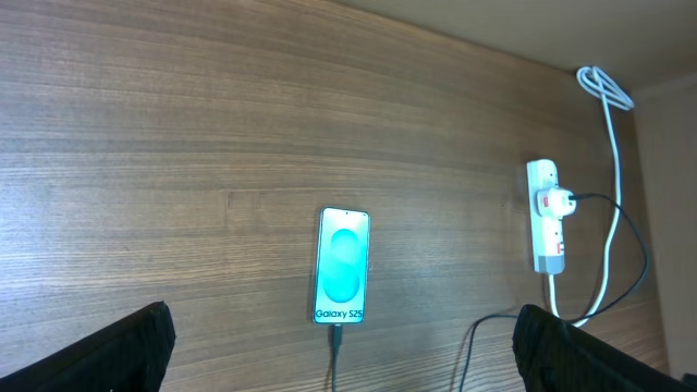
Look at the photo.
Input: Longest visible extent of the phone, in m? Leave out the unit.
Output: 0.142
